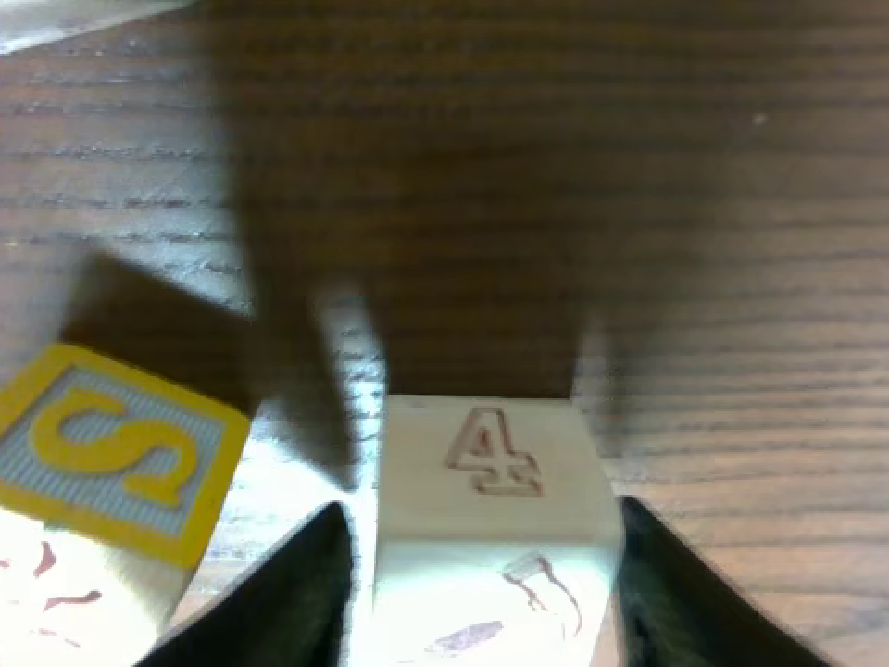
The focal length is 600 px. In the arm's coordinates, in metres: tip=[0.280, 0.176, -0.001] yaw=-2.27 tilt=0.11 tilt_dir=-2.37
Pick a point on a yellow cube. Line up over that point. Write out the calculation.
Yellow cube: pixel (60, 508)
Where the gripper would land: (471, 551)
Error right in the picture ≈ -0.047 m
Error up in the picture ≈ 0.025 m
Picture right, in the arm's axes = (cos(yaw), sin(yaw)) = (cos(-2.27), sin(-2.27)) = (-0.644, -0.765)
Picture up, in the arm's axes = (-sin(yaw), cos(yaw)) = (0.765, -0.644)
Move = error right × picture right + error up × picture up = -0.047 × (-0.644, -0.765) + 0.025 × (0.765, -0.644) = (0.049, 0.020) m
New position = tip + move = (0.280, 0.176) + (0.049, 0.020) = (0.329, 0.196) m
Length of the move = √(0.049² + 0.020²) = 0.053 m
Lined up to begin with (within 0.02 m)? 0.053 ≥ 0.02, so no
